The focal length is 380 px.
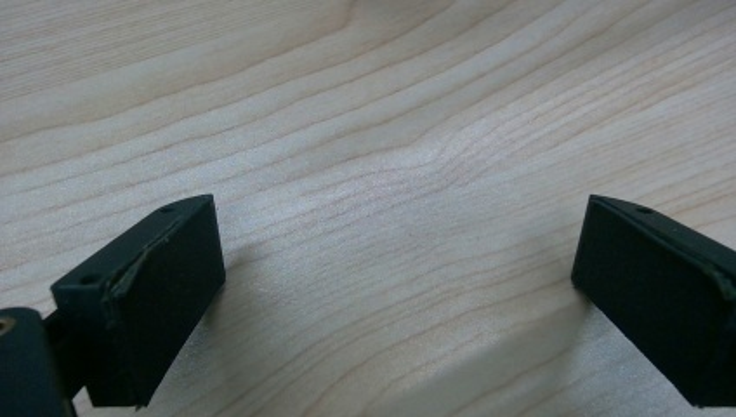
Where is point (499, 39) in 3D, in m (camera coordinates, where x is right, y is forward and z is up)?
(0.059, 0.168, 0.076)

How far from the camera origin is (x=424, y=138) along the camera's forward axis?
0.483 ft

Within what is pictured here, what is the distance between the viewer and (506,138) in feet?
0.48

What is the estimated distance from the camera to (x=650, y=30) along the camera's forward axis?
0.17 metres

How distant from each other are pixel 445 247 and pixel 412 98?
6.3 cm

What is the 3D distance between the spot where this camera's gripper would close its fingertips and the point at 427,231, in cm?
2.2

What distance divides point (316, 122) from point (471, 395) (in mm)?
109

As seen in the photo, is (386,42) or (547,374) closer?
(547,374)

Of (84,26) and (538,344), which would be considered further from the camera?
(84,26)

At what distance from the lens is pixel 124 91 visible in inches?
6.14

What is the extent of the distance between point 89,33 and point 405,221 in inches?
6.56

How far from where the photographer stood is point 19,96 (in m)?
0.16

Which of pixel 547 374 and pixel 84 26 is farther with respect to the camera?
pixel 84 26

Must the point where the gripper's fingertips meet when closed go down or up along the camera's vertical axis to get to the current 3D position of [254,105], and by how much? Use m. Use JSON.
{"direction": "up", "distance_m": 0.049}

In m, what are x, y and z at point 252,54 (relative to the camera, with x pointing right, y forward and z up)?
(-0.050, 0.162, 0.067)

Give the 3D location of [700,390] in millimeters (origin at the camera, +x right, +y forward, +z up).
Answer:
(61, 68, -33)

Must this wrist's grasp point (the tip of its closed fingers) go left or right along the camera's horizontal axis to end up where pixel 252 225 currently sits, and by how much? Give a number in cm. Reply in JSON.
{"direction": "left", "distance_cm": 5.0}

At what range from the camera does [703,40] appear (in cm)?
16.8

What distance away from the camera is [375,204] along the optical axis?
0.446ft

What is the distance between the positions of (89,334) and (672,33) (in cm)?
23.6

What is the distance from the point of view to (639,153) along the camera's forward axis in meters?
0.15

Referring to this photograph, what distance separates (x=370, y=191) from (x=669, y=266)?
89 millimetres

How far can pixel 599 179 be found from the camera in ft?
0.47

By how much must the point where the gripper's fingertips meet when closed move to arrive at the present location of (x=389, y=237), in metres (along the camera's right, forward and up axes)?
(-0.002, 0.018, -0.002)
